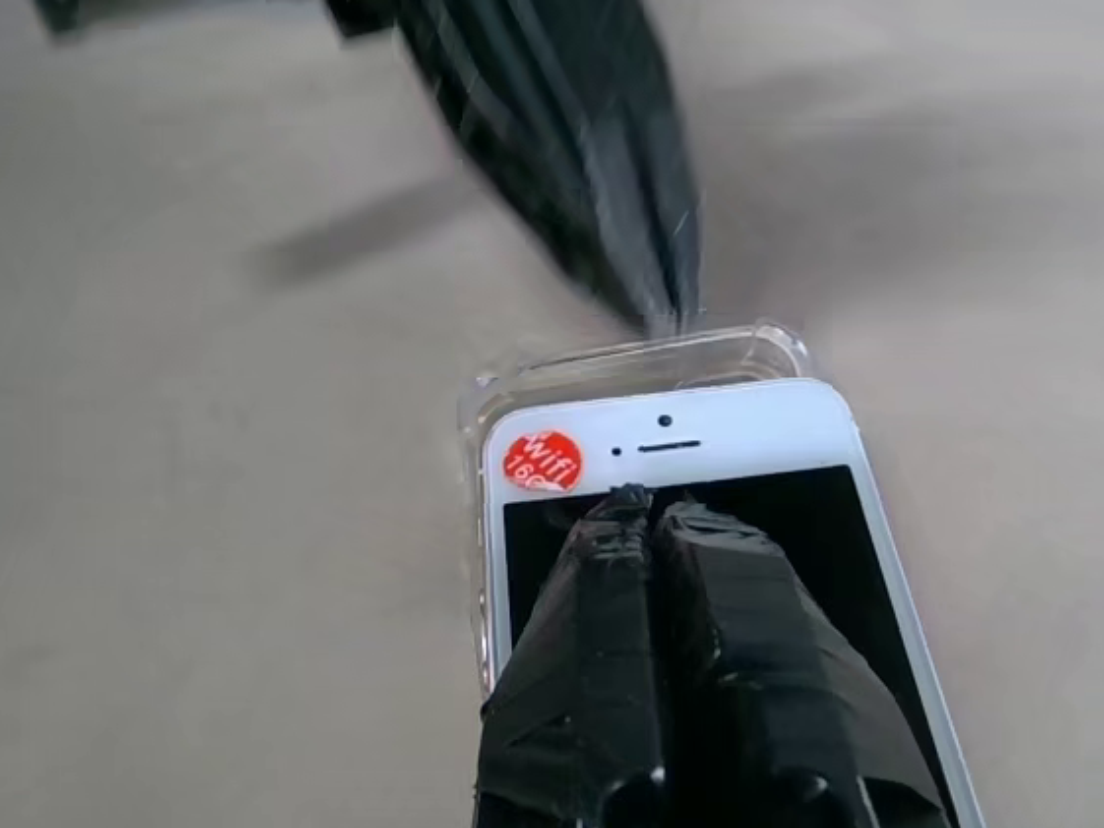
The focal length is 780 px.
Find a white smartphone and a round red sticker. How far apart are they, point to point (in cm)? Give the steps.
White smartphone: at (770, 453), depth ≈ 11.6 cm
Round red sticker: at (544, 461), depth ≈ 11.7 cm
Offset in the image plane ≈ 3.4 cm
Depth offset = 11.7 - 11.6 = 0.1 cm
Distance = sqrt(offset in the image plane^2 + depth offset^2) = sqrt(3.4^2 + 0.1^2) = 3.4 cm
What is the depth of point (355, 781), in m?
0.102
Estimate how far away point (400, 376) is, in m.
0.132
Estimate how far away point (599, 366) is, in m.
0.128
